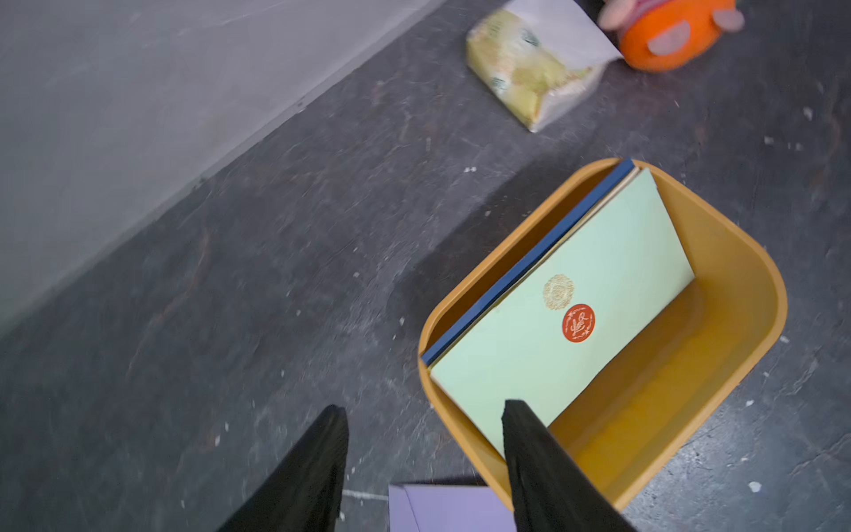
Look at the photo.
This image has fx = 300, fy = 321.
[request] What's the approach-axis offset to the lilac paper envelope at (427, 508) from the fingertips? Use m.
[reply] 0.073 m
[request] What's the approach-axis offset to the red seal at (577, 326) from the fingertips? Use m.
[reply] 0.124 m
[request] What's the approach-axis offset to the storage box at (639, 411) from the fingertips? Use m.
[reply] 0.085 m
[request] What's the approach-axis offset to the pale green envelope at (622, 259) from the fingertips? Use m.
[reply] 0.146 m
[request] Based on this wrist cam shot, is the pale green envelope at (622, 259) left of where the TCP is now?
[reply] no
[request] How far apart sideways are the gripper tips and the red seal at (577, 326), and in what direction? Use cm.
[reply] right: 12.2 cm
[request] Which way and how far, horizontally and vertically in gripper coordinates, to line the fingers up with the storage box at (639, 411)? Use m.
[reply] right: 0.159 m; down: 0.108 m
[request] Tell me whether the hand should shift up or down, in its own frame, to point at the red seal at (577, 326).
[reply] down
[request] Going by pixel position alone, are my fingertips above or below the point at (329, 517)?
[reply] above
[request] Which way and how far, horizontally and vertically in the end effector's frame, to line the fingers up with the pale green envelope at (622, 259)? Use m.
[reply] right: 0.157 m; down: 0.021 m
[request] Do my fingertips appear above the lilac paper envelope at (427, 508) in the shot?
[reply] yes
